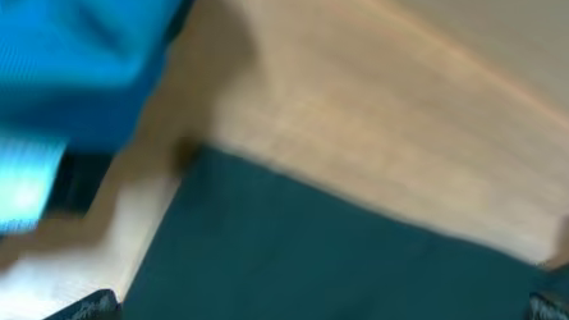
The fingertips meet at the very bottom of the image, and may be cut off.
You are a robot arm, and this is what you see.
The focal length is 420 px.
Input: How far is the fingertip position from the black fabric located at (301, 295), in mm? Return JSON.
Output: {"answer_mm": 229}
